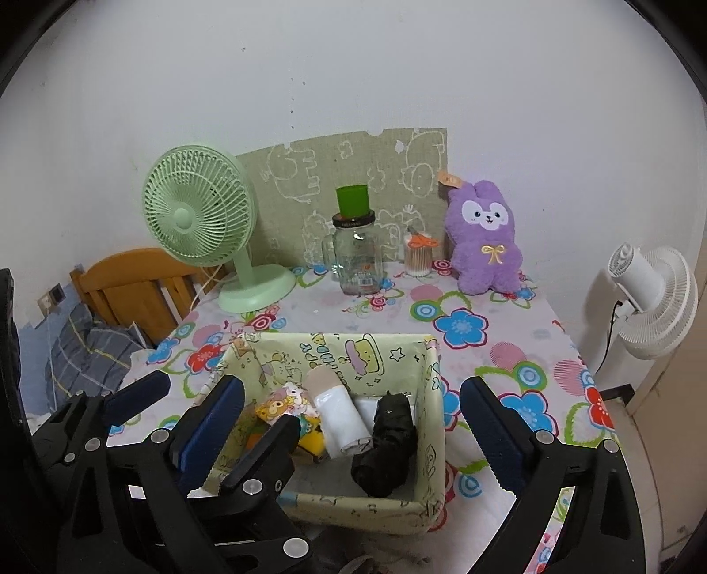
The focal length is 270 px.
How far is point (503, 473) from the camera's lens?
67 mm

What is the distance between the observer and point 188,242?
0.37m

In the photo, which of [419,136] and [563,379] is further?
[419,136]

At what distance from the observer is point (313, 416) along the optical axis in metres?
0.22

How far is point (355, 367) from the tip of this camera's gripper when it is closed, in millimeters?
126

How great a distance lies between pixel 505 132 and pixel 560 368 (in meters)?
0.44

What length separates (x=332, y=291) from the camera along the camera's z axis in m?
0.51

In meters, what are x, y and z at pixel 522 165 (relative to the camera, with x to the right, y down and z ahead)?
(0.348, -0.280, 0.424)

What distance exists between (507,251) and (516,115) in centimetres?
29.2

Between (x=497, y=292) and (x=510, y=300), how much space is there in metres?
0.03

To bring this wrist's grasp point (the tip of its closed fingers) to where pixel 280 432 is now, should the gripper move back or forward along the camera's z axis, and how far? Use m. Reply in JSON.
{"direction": "back", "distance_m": 0.030}

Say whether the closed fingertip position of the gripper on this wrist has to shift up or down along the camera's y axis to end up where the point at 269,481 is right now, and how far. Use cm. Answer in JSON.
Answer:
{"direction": "down", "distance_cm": 2.5}

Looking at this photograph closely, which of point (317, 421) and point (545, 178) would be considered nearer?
point (317, 421)

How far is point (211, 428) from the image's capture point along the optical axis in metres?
0.08

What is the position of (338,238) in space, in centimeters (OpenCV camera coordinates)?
(-2.2, -10.5, 43.6)

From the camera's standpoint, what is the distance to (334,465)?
0.22 m

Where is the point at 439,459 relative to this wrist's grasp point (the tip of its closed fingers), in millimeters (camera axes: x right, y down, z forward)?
(51, 56, 5)

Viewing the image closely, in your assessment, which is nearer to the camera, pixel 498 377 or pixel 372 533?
pixel 372 533

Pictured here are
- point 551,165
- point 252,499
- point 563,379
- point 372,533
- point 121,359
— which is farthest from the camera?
point 121,359

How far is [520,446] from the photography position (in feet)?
0.21

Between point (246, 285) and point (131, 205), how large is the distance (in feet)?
1.67

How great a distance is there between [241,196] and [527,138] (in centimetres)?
54.7

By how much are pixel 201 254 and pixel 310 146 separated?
29.7 centimetres

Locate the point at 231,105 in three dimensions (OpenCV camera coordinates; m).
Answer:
(-0.256, -0.422, 0.427)

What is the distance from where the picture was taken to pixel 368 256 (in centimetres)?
44.2

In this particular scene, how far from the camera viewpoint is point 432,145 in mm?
443

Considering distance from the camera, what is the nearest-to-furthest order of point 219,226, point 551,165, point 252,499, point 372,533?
1. point 252,499
2. point 372,533
3. point 219,226
4. point 551,165
